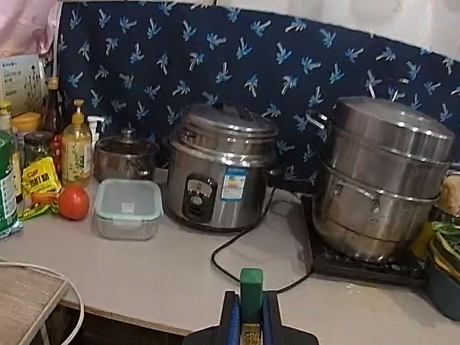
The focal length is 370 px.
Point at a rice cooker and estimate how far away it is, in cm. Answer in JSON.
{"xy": [220, 177], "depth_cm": 77.7}
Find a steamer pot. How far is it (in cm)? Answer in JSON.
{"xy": [381, 189], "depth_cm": 69.0}
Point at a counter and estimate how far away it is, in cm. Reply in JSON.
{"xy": [155, 272], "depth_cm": 67.7}
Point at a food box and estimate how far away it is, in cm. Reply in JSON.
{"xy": [126, 210], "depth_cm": 73.5}
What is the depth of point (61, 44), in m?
0.945
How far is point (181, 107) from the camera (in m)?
1.031
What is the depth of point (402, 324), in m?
0.663
